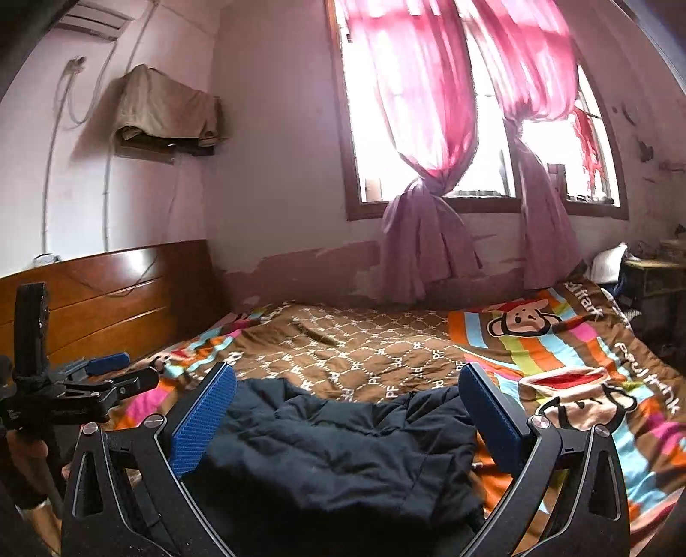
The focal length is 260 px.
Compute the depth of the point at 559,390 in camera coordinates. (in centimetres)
Approximately 45.6 centimetres.
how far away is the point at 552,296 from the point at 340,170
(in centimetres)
Looks like 119.8 centimetres.
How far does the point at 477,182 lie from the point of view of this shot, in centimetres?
Close to 113.8 centimetres.
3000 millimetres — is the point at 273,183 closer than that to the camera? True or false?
True.
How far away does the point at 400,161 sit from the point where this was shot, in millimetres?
I'd say 1157 millimetres.
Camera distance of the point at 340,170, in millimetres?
1230 millimetres, roughly.
